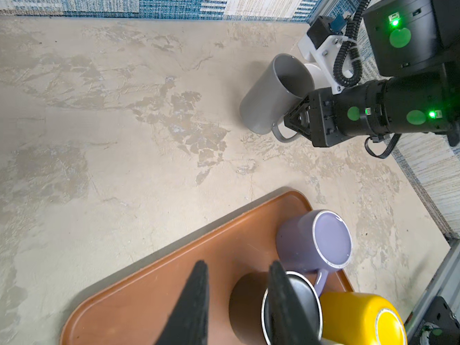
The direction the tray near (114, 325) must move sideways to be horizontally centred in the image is right.
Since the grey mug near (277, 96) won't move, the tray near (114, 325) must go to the right in the image to meet it.
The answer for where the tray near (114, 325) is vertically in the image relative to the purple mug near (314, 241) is down.
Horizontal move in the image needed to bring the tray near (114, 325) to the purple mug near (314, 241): right.
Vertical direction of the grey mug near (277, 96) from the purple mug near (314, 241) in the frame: up
